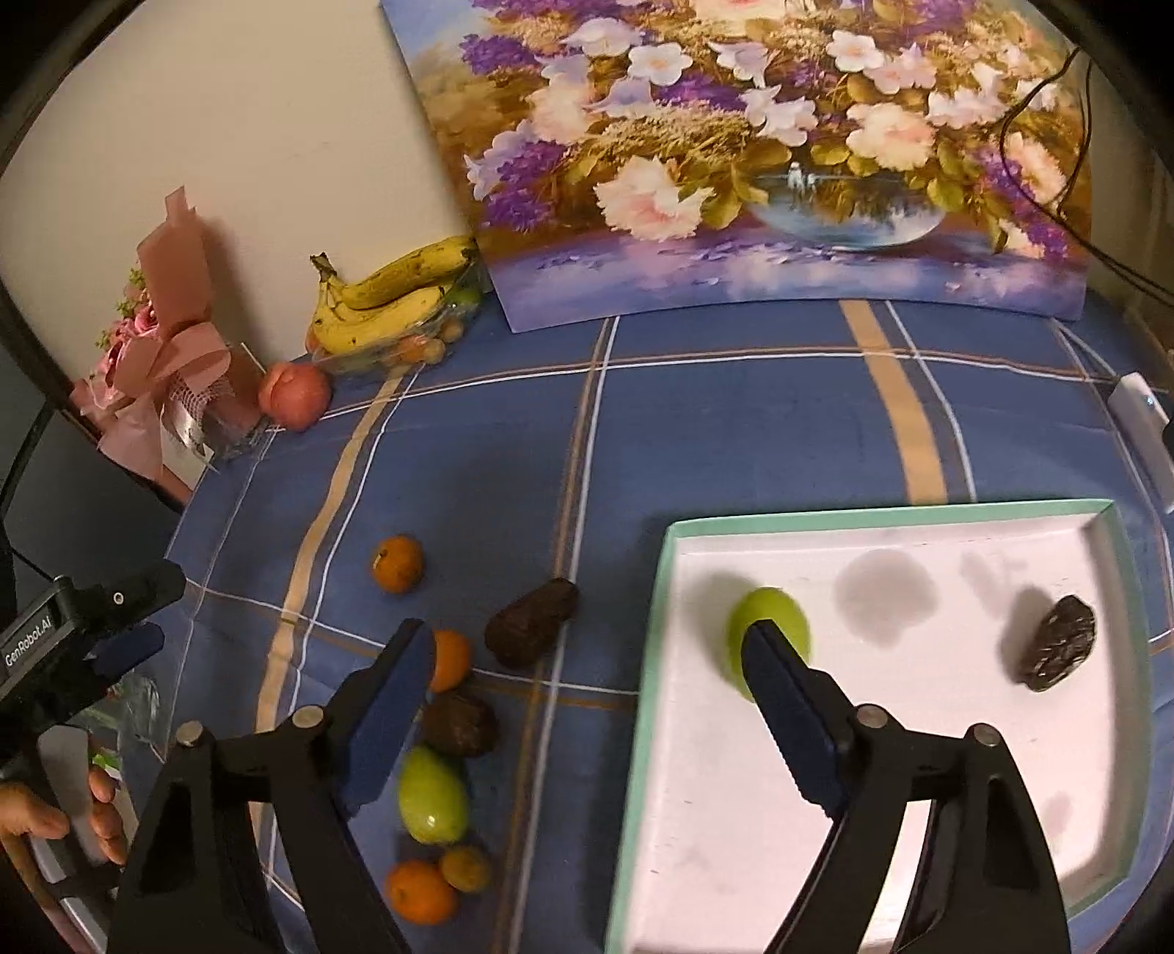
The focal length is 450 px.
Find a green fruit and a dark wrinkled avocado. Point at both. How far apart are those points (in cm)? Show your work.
Green fruit: at (434, 803), depth: about 17.0 cm
Dark wrinkled avocado: at (523, 630), depth: about 21.3 cm
Gap in the image plane: about 9.0 cm
Depth gap = 21.3 - 17.0 = 4.3 cm
Distance = sqrt(gap in the image plane^2 + depth gap^2) = sqrt(9.0^2 + 4.3^2) = 10.0 cm
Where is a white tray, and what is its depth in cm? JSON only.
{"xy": [919, 604], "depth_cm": 17.5}
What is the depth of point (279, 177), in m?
0.328
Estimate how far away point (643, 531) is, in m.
0.248
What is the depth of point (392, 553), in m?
0.266
